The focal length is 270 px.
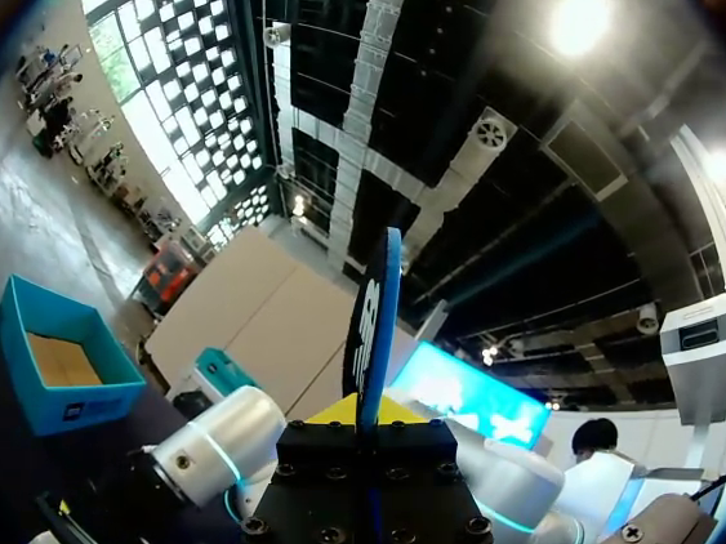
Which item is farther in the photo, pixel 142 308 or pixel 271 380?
pixel 142 308

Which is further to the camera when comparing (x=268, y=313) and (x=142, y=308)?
(x=142, y=308)

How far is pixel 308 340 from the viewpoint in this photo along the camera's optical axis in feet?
6.866

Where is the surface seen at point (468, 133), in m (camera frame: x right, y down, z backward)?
(1.976, -2.668, -4.434)

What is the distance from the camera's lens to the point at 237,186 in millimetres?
8151

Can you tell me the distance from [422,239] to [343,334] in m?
5.369

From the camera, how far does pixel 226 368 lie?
4.764 feet

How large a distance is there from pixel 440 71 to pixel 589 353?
7.702m

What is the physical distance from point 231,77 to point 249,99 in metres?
0.999

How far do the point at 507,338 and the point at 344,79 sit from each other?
26.695ft

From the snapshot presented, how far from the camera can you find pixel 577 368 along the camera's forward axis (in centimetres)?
587.3

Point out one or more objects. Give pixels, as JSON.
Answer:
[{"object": "insole", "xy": [374, 312]}]

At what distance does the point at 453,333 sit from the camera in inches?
338.57

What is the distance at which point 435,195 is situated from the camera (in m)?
5.901

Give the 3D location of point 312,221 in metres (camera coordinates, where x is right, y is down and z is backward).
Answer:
(-1.772, -1.807, -9.426)

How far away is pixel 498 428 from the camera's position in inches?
51.51

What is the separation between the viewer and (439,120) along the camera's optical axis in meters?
4.646
